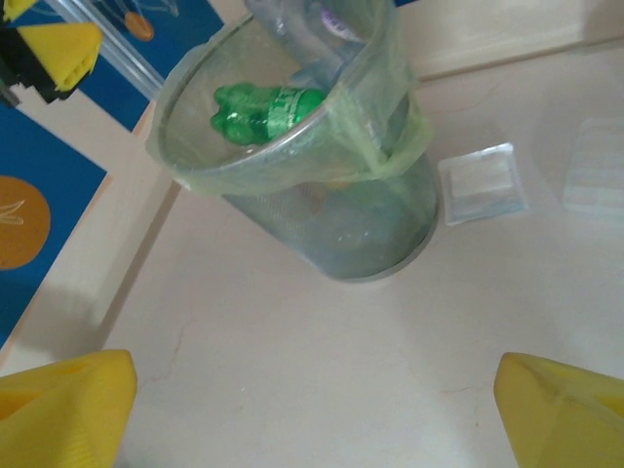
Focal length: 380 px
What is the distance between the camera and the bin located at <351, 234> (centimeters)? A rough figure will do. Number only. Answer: 42
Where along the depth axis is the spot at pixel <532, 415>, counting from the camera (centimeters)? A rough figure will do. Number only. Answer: 8
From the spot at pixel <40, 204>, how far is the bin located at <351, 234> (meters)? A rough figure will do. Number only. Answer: 0.61
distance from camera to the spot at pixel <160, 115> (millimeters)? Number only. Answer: 422
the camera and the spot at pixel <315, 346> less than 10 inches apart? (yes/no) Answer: no
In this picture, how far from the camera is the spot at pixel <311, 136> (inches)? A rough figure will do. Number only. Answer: 11
